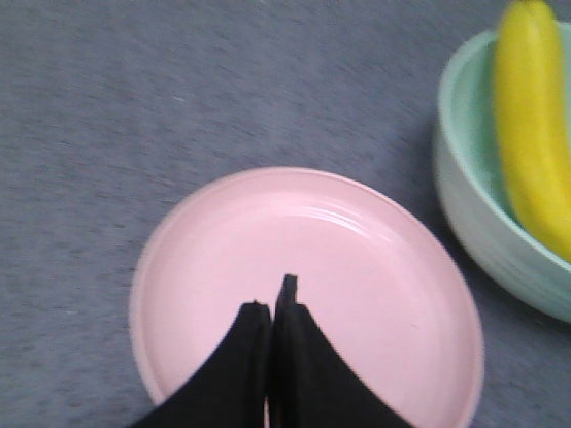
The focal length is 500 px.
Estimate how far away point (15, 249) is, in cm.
32.0
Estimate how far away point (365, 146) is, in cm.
39.1
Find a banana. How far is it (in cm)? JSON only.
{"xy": [549, 201], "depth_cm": 31.5}
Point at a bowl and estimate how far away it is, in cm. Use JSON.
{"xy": [547, 283], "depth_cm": 25.1}
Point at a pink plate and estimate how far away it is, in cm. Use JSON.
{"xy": [382, 288], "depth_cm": 32.1}
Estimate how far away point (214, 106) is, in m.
0.402
